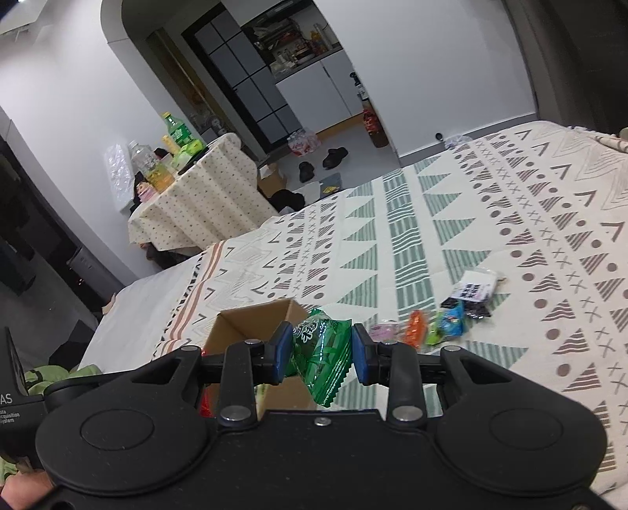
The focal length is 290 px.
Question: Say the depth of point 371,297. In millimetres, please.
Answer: 445 mm

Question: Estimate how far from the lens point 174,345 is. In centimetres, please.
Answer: 63.0 cm

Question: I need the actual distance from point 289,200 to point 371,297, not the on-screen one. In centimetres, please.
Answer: 148.1 cm

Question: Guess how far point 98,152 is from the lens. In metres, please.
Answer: 1.438 m

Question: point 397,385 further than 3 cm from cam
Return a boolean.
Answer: true

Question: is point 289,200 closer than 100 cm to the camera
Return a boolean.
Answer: false

